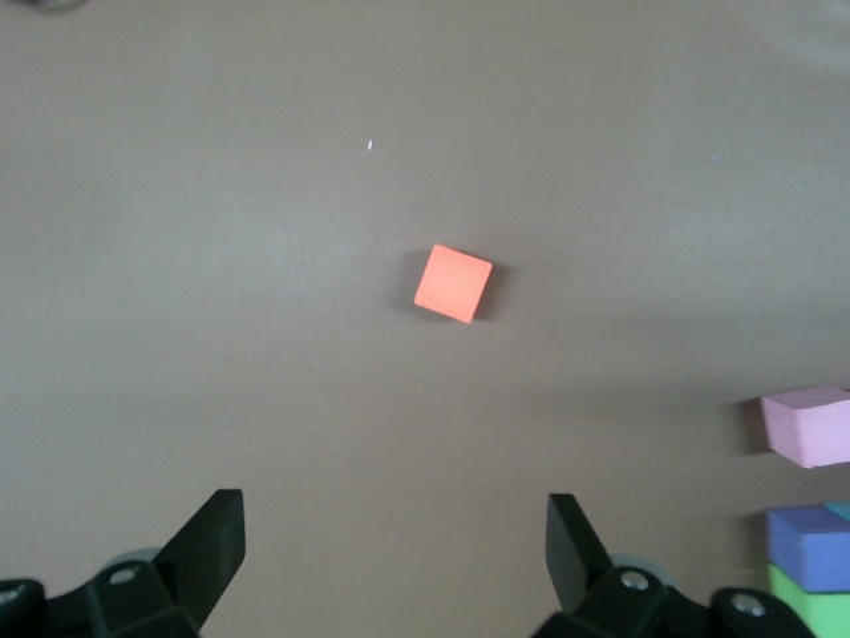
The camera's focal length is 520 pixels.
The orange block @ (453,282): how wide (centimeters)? 5.9 centimeters
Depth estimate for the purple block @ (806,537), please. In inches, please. 19.7 inches
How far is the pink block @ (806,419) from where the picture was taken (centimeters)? 49.0 centimeters
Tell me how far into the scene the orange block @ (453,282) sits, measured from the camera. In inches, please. 20.0 inches
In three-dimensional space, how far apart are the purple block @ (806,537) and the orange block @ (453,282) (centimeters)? 42.8 centimeters
